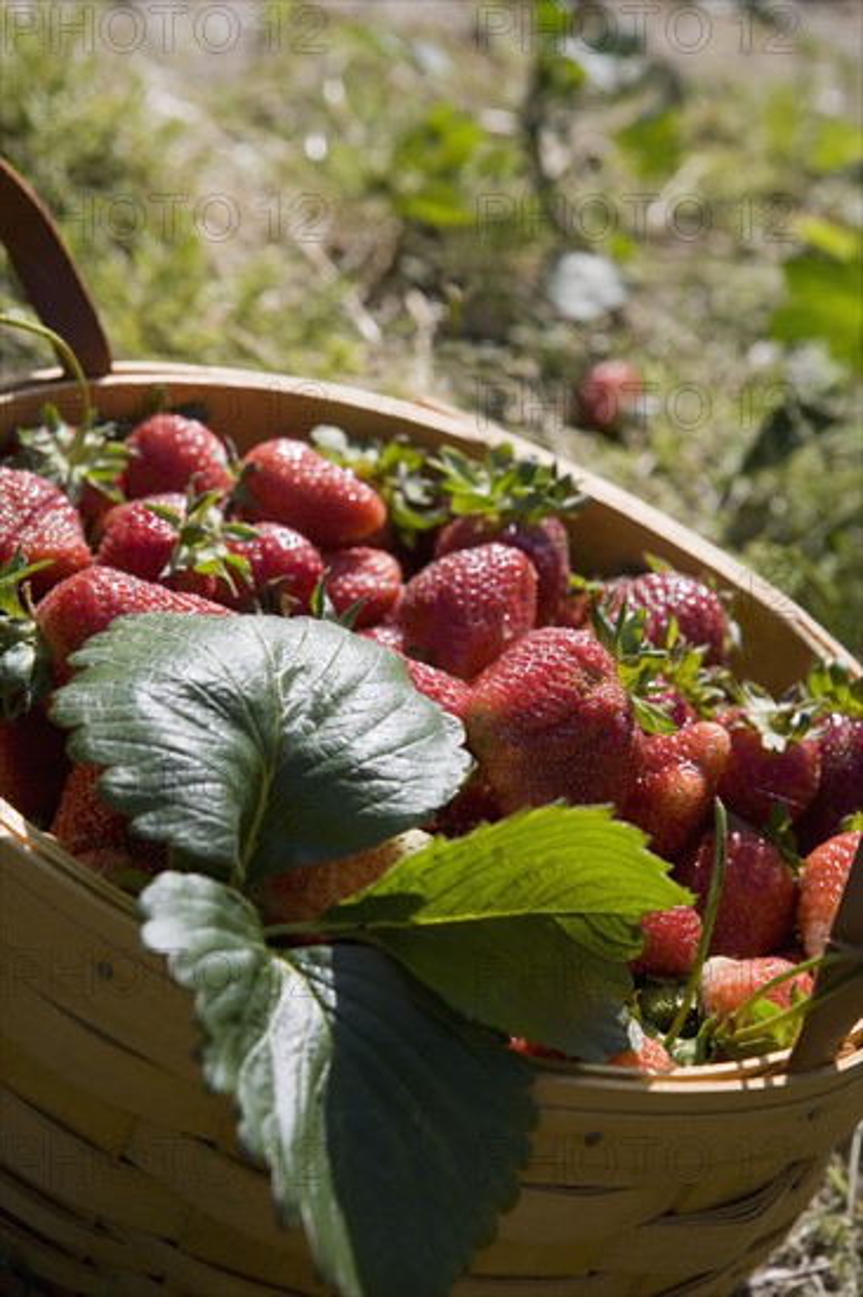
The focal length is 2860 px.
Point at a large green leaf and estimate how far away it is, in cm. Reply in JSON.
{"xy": [255, 736], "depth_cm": 53.3}
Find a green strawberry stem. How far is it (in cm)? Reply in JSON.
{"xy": [703, 923], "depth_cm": 56.3}
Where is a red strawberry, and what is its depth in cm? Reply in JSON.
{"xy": [102, 607], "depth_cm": 57.7}
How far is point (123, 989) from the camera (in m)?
0.51
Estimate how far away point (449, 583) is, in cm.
63.4
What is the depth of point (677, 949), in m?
0.59
